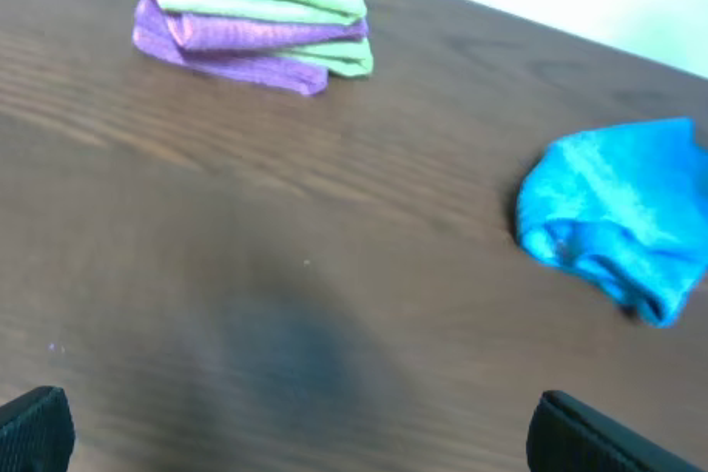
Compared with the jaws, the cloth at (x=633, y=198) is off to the right.
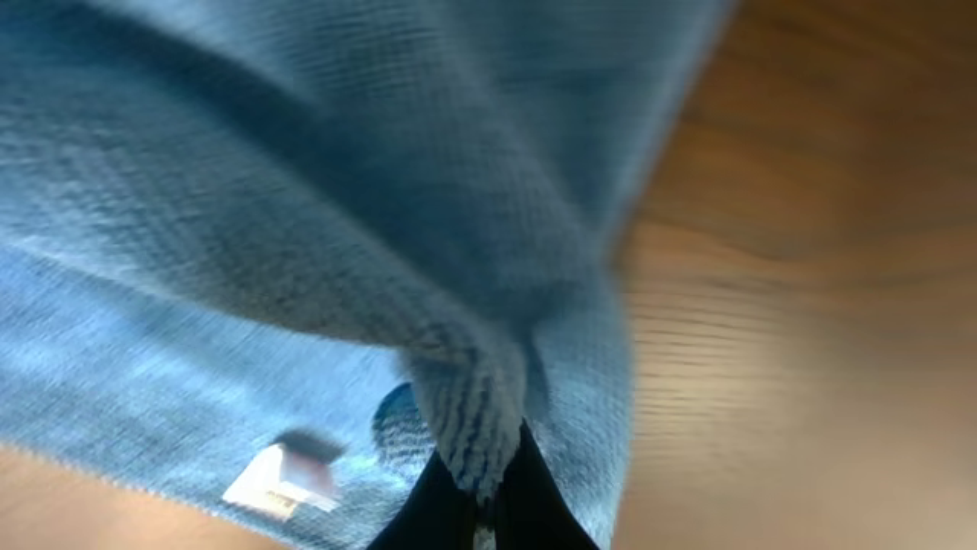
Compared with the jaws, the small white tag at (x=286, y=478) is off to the left.
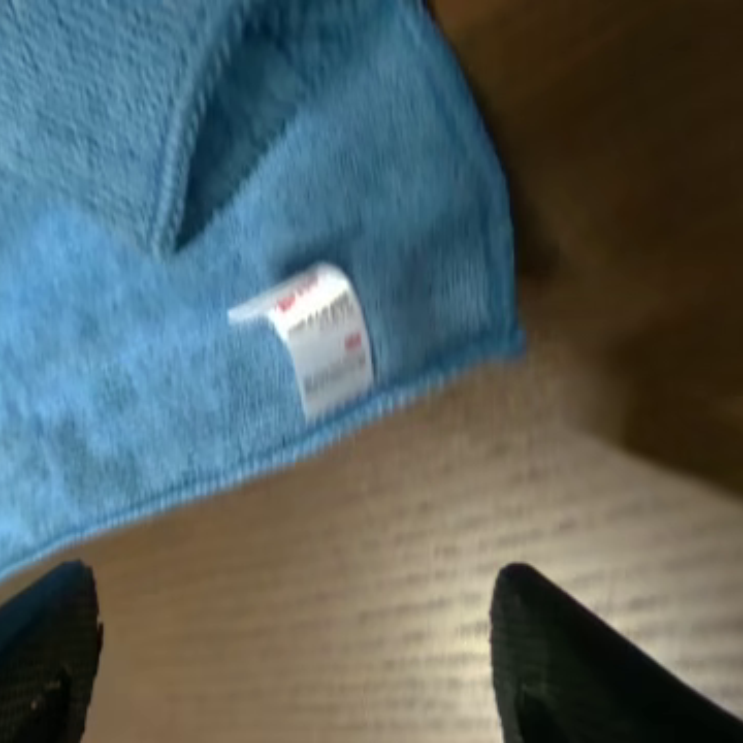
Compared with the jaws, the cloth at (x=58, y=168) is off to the left.
